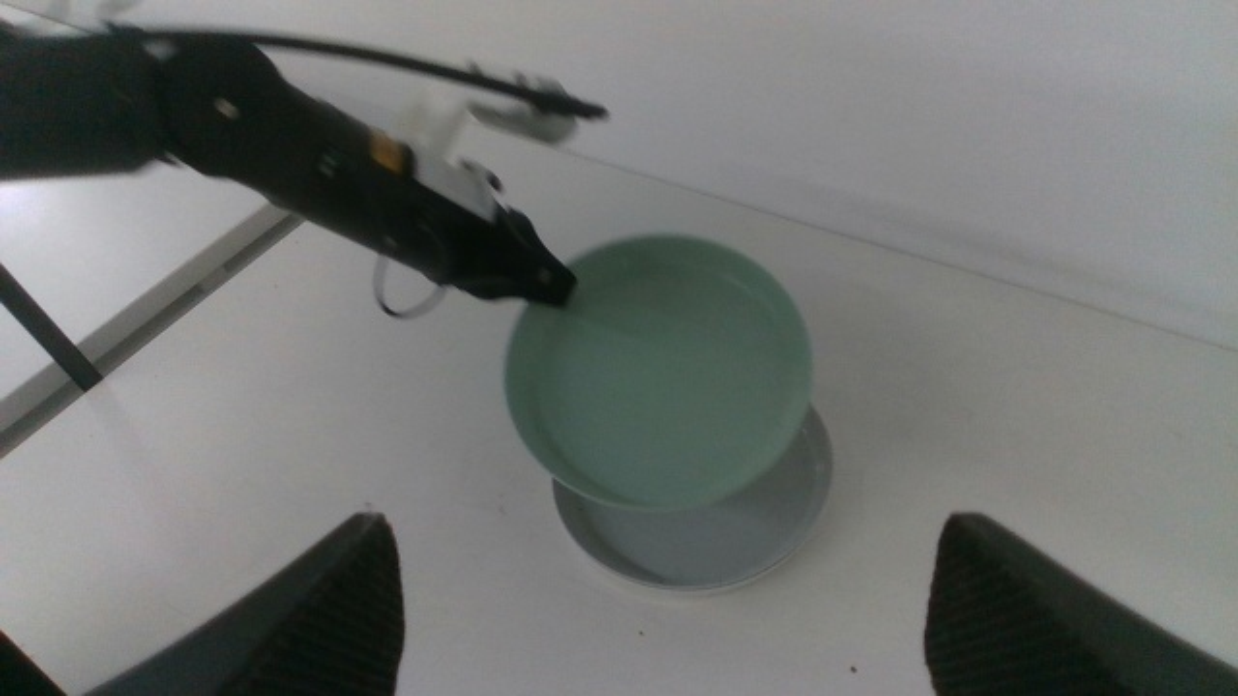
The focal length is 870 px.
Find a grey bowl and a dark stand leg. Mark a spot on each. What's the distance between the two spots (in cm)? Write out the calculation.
Grey bowl: pixel (681, 548), depth ≈ 54.8 cm
Dark stand leg: pixel (49, 329), depth ≈ 66.1 cm
Difference across the image ≈ 48.7 cm
Depth difference = 66.1 − 54.8 = 11.3 cm
Straight-line distance = √(difference across the image² + depth difference²) = √(48.7² + 11.3²) = 50.0 cm
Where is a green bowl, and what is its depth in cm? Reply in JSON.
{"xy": [668, 368], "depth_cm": 51.3}
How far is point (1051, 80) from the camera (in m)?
0.56
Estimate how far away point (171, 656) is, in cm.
8.1
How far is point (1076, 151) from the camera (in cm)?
58.5
